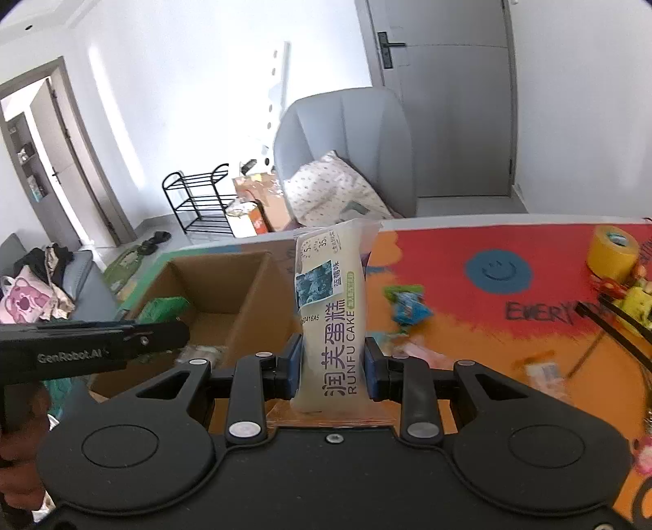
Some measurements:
**Work out how far the white Runfu cake pack at pixel (331, 322) is from the camera's viewpoint. Give it in millimetres.**
132mm

**The surface at (280, 344) is how far from the camera? Give it in millimetres.**
307mm

**quick check: the surface at (261, 199) or the surface at (100, 273) closer to cam?**
the surface at (100, 273)

